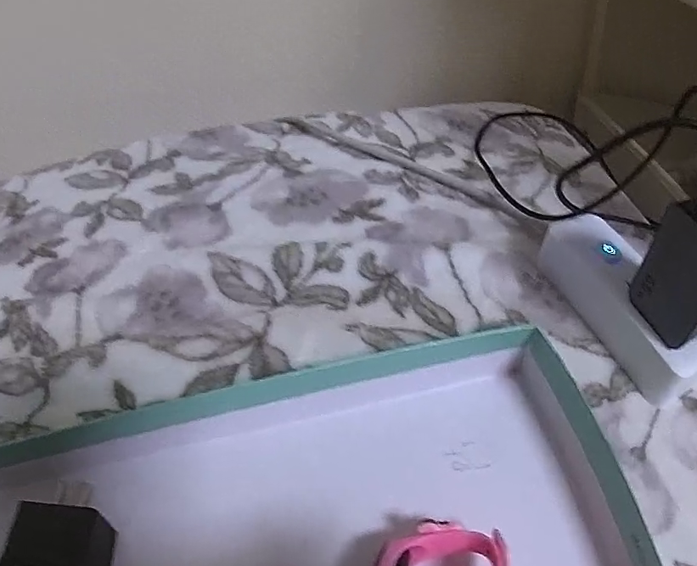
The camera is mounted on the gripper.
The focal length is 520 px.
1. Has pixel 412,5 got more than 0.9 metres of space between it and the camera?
no
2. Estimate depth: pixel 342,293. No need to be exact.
0.28 metres
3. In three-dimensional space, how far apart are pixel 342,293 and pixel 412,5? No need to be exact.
0.31 metres
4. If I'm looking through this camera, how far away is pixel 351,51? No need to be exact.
0.45 metres
